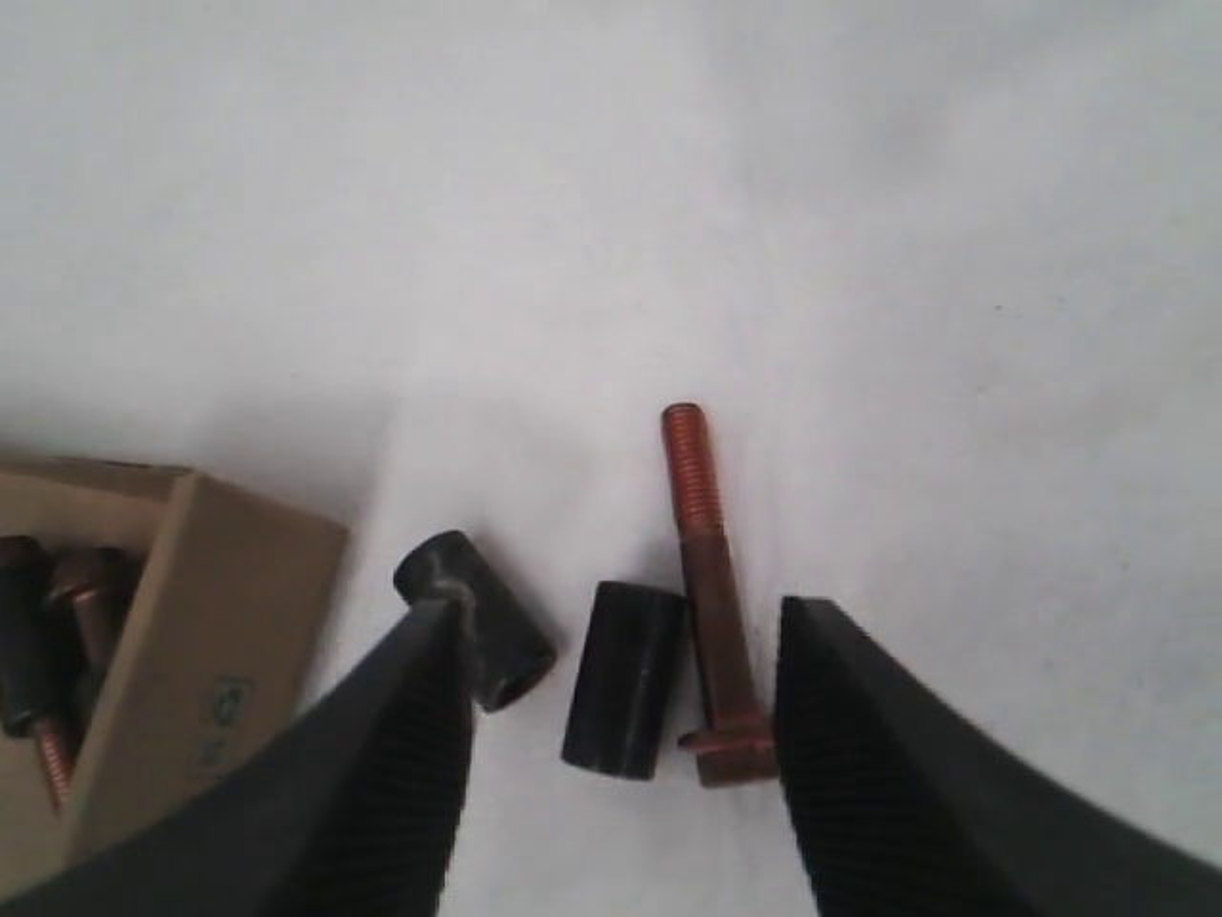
in this photo, which way does the cardboard box at (220, 652) have to slide to end up at the short black sleeve at (629, 677): right or left? -> right
Which horizontal direction in the frame leads the copper bolt at (711, 595) to the cardboard box at (220, 652)? -> left
With the gripper camera view in mind, would the short black sleeve at (629, 677) be wider than 4 centimeters? -> no
